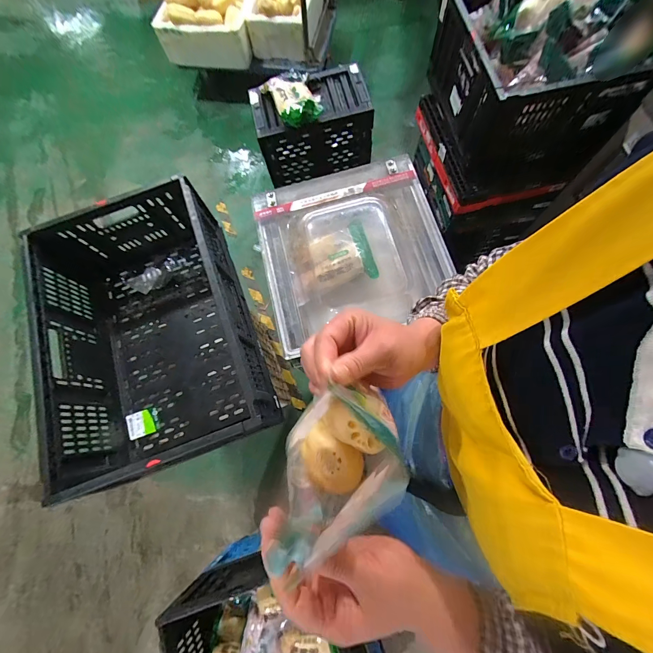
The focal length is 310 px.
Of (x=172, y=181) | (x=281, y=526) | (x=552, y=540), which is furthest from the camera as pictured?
(x=172, y=181)

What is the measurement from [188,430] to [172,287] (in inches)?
15.43

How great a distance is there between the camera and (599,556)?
0.164 m

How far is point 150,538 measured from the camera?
4.085 ft

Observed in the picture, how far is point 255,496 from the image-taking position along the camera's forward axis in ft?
4.155

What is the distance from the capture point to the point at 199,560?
1185 mm

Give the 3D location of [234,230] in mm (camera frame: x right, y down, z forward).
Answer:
(-478, -499, 1608)

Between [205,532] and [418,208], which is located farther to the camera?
[205,532]

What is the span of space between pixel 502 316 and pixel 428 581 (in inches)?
8.59

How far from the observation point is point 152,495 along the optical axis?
1.290 meters

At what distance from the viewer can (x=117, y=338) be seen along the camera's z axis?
2.737 feet

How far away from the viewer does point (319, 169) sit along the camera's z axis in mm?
1173

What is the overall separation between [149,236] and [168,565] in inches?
49.21

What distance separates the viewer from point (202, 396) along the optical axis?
0.775m

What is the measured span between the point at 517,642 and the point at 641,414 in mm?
212

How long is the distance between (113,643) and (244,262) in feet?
5.403

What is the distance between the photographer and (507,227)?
3.272 feet

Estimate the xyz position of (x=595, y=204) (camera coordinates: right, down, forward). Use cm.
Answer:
(16.3, -7.4, 18.7)

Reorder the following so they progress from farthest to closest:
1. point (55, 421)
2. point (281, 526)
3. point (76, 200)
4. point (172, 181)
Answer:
point (76, 200) > point (172, 181) > point (55, 421) > point (281, 526)

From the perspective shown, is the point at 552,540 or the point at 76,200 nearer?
the point at 552,540

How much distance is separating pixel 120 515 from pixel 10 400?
2.634 feet

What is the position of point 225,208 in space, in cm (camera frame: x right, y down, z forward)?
(-56.9, -66.1, 172.6)

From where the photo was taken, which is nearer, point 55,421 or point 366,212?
point 55,421
